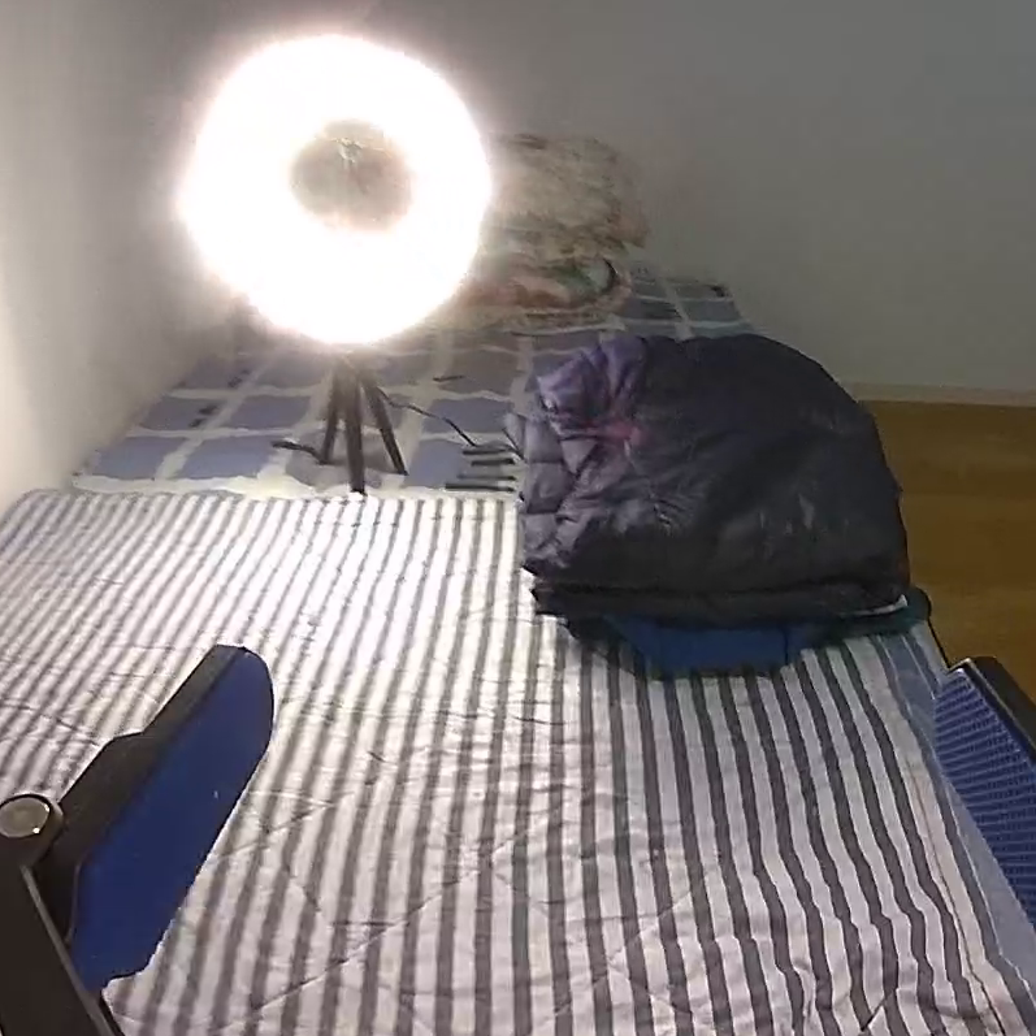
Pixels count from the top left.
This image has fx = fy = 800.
I'm wondering how far the dark navy puffer jacket near (710,479) is from the striped bed sheet near (529,919).
about 35.5 centimetres
For the dark navy puffer jacket, is its width over 10 centimetres? (Y/N)
Y
Which of the striped bed sheet near (529,919) or the dark navy puffer jacket is the shorter distance from the camera?
the striped bed sheet
